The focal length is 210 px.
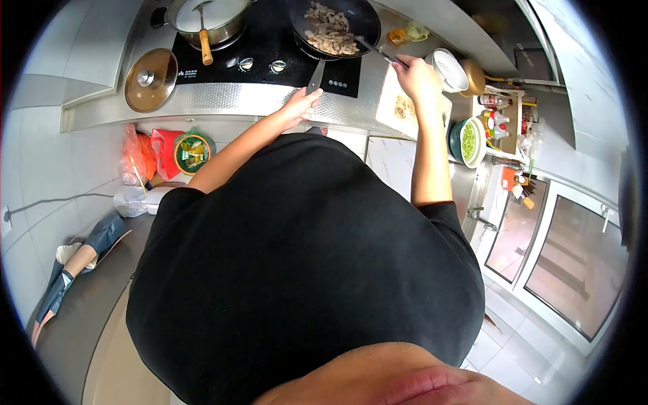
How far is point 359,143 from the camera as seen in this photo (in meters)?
1.710

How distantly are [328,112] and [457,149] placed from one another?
66.2cm

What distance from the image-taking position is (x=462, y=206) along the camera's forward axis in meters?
1.193

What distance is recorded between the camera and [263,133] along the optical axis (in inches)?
16.58

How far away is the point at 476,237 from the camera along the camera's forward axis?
1092 millimetres

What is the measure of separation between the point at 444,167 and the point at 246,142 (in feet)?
1.333

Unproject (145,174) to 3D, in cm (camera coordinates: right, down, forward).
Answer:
(-107.8, -15.3, 98.1)

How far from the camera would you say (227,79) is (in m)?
0.576

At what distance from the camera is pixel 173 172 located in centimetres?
113.2

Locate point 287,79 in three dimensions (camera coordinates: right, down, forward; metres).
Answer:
(-0.097, -0.402, 0.618)

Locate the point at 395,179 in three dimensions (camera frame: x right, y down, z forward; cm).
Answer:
(46.9, -11.1, 117.9)

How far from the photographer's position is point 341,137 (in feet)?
6.313

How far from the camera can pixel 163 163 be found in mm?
1034

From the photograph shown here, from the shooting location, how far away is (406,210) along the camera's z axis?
0.882 ft
